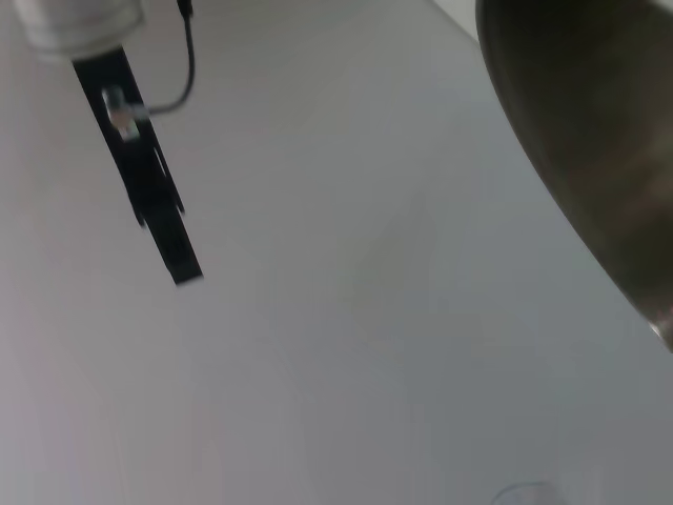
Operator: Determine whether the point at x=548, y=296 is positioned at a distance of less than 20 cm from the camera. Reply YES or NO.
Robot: NO
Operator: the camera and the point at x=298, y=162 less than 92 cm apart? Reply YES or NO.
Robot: YES
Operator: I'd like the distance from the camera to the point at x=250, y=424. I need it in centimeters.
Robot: 43.7 cm
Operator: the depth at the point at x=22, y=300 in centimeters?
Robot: 44.4 cm
